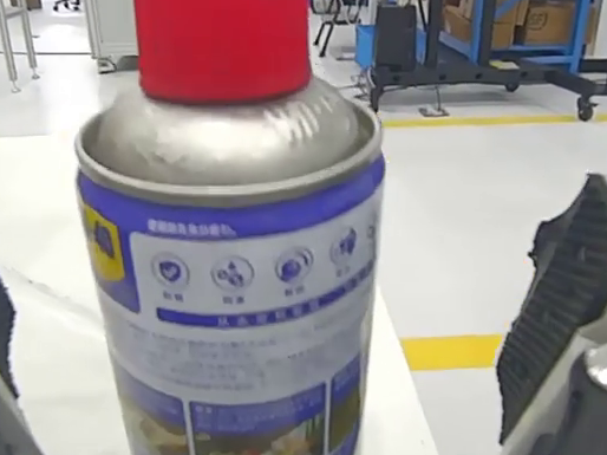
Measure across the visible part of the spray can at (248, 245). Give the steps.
Real span: about 5.9 cm
Edge pixels: (86, 245), (378, 245)
Span in the image = 378 - 86 = 292 px
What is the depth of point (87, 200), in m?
0.108
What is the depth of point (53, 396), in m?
0.253
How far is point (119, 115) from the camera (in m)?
0.108
